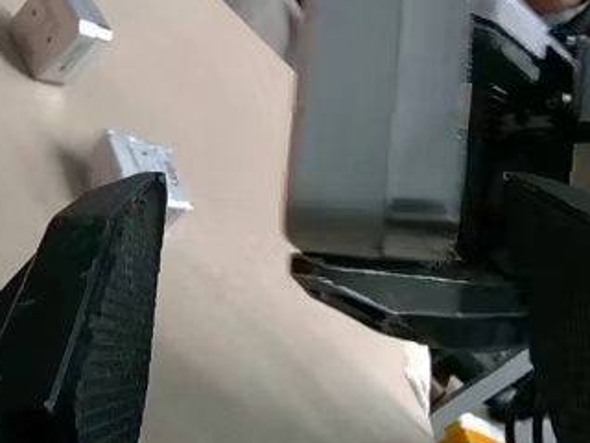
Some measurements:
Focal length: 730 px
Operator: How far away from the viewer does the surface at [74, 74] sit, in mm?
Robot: The depth is 359 mm.
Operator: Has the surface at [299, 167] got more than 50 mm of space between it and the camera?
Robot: yes
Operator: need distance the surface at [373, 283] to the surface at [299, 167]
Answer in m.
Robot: Approximately 0.026 m.
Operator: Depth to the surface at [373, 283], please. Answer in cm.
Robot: 11.9 cm, roughly.
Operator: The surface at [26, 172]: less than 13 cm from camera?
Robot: no
